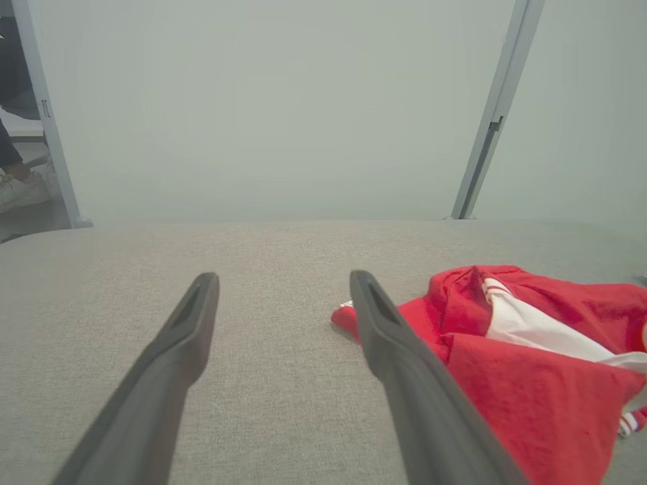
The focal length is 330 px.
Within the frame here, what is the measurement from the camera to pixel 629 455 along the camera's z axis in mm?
246

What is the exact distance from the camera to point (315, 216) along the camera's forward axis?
88.9cm

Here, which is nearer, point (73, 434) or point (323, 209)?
point (73, 434)

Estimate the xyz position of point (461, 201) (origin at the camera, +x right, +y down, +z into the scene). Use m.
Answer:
(0.378, -0.113, 0.962)

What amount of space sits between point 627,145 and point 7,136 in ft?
7.143

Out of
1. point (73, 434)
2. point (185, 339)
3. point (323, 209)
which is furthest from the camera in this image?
point (323, 209)

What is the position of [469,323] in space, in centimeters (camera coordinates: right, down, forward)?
(12.4, 7.0, 29.3)

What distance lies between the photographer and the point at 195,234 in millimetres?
459

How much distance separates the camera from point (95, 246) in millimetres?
408

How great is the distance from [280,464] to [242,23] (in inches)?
28.97

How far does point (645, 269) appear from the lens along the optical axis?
0.501 meters

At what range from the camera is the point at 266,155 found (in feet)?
2.566

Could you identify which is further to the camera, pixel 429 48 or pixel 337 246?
pixel 429 48

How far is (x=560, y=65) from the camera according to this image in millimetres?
830

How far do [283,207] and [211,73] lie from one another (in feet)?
1.112

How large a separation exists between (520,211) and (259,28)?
85.6cm

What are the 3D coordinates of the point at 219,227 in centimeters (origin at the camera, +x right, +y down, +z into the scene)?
(-15.6, -2.3, 49.0)

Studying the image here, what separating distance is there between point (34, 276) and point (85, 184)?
0.474 metres

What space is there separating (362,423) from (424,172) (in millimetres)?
763

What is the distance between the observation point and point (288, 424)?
0.228 m

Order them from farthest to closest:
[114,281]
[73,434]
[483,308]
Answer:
[114,281]
[483,308]
[73,434]

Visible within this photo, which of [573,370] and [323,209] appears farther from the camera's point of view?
[323,209]

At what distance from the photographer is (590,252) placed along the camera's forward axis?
1.736 feet
